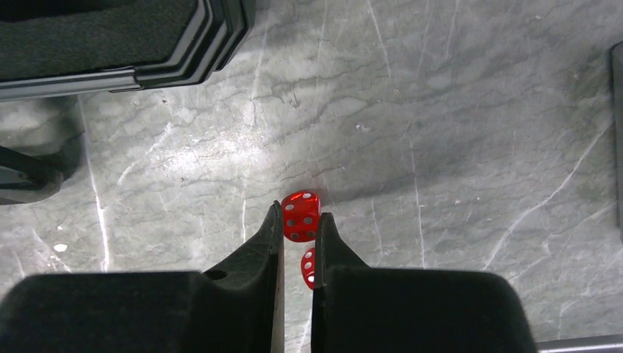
**what is distance of the point at x=81, y=147 to the camera**
5.9 inches.

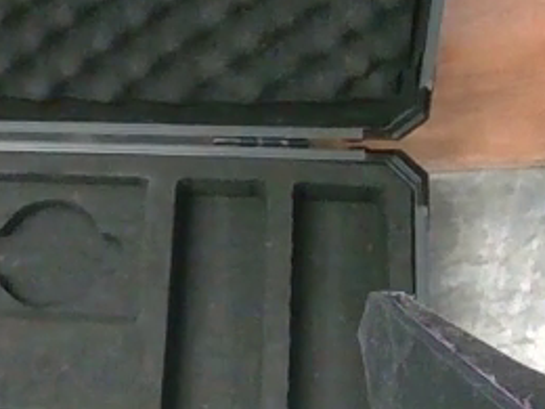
**what is distance of the point at x=164, y=95 to the camera**
16.4 inches.

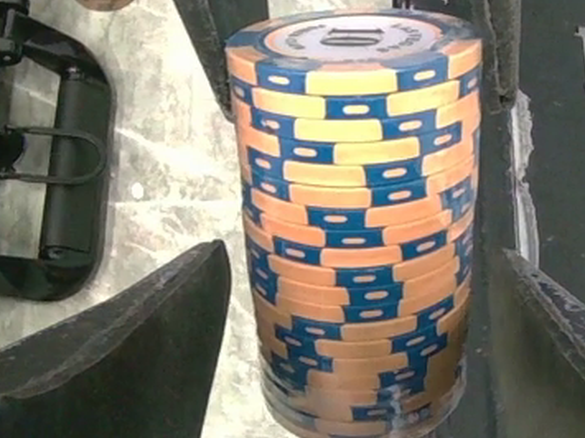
**what is distance of the point at x=470, y=177 to the camera**
4.3 inches.

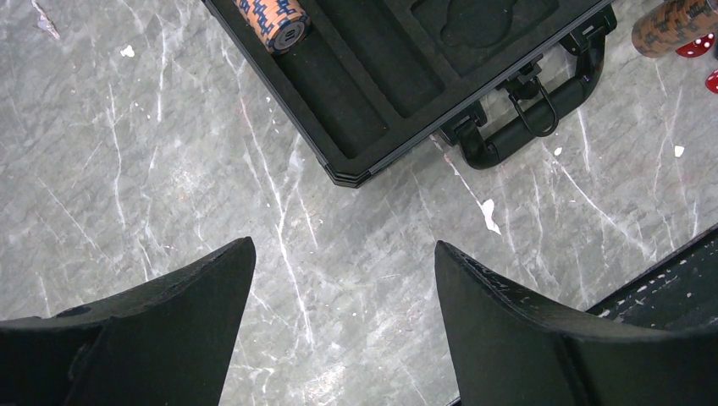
**what is distance of the point at x=506, y=19 to the camera**
11.1 inches.

